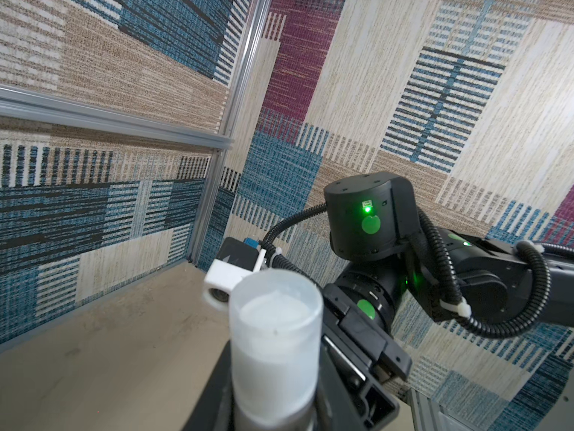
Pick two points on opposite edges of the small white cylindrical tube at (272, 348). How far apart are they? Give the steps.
True span ≈ 2.3 cm
Opposite edges: (231, 350), (319, 346)
Span in pixels = √((319 − 231)² + (350 − 346)²) = 88 px
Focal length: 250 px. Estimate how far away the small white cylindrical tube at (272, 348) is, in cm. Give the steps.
Depth = focal length × true span / span in pixels = 250 × 2.3 / 88 = 6.5 cm
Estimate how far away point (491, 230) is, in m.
0.551
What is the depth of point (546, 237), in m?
0.520
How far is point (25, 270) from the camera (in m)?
0.434
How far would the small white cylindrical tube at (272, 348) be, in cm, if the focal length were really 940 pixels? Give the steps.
Depth = focal length × true span / span in pixels = 940 × 2.3 / 88 = 24.6 cm
